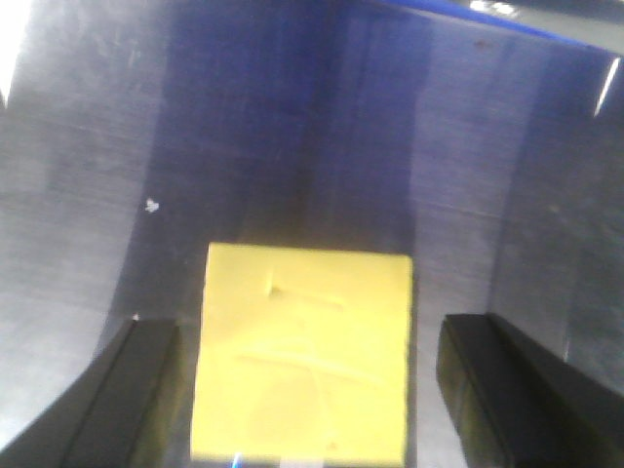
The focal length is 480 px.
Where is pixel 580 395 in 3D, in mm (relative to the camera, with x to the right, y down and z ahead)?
(42, 28, 75)

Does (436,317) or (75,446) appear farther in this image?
(436,317)

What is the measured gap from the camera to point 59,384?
176 millimetres

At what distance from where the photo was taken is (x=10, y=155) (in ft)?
0.609

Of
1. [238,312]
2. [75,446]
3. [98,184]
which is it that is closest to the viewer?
[75,446]

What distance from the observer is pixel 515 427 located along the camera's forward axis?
7.8cm

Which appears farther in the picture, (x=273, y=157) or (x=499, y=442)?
(x=273, y=157)

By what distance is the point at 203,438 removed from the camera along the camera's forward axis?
13.4cm

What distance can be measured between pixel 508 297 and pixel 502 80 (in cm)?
8.9

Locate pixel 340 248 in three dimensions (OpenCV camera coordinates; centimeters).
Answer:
(1.1, 1.2, 19.0)

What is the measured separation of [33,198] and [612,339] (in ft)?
0.766

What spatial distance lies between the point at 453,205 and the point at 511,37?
0.072 meters

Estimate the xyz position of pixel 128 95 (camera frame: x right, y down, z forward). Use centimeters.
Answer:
(-7.2, -4.8, 18.9)

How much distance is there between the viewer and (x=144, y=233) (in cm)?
18.6

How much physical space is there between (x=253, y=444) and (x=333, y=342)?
36 millimetres

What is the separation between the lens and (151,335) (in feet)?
0.328

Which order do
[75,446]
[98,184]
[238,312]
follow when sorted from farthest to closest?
[98,184], [238,312], [75,446]

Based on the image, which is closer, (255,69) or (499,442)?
(499,442)

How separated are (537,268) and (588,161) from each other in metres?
0.052

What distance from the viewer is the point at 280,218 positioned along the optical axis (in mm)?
191

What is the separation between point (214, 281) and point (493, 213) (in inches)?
4.71

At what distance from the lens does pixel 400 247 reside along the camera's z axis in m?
0.192

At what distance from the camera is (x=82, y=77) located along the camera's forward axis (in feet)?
0.624
